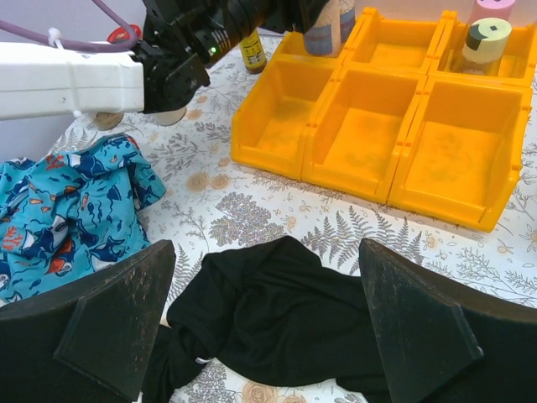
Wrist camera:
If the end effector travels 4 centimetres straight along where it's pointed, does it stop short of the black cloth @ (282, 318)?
Yes
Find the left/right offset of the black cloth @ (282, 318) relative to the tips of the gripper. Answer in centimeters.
Right: 1.7 centimetres
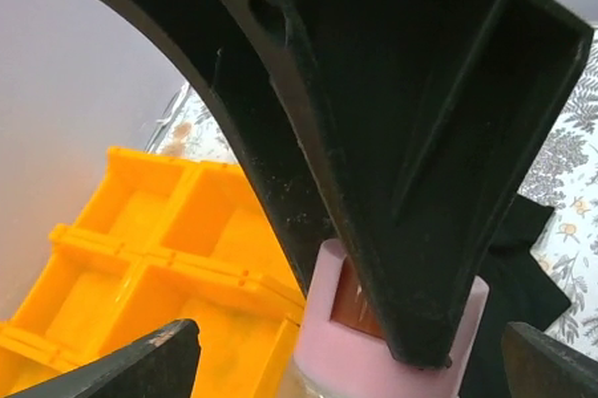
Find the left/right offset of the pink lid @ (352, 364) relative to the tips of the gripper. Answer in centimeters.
Right: 0.1 centimetres
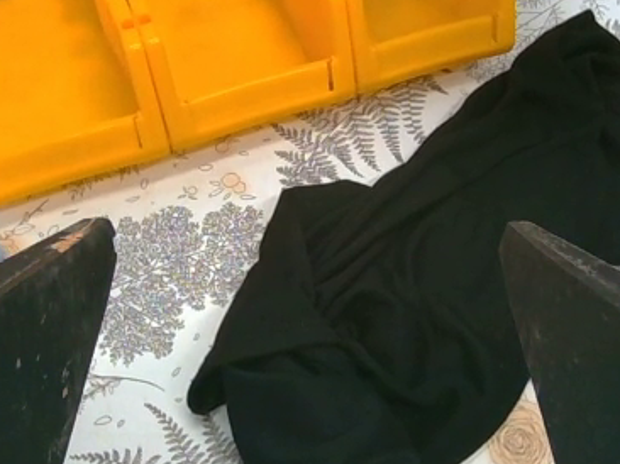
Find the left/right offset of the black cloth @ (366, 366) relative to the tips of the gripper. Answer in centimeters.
Right: 2.8 centimetres
